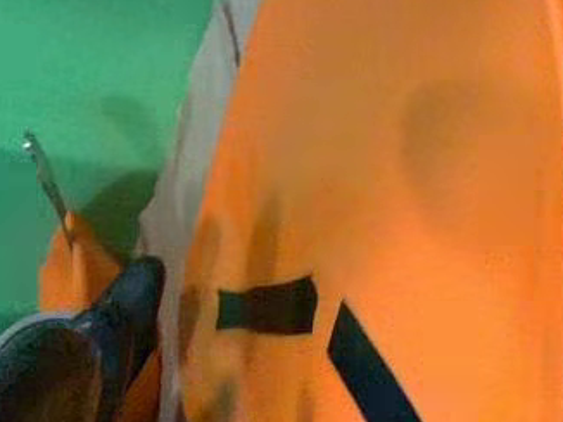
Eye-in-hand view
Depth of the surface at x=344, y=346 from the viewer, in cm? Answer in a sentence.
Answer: I'd say 17.1 centimeters.
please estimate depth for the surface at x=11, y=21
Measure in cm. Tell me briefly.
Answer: 35.8 centimeters or so.
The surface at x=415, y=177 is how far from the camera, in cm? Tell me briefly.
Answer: 14.4 centimeters from the camera.
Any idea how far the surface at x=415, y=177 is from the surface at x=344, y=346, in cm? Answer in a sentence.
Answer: I get 5.0 centimeters.
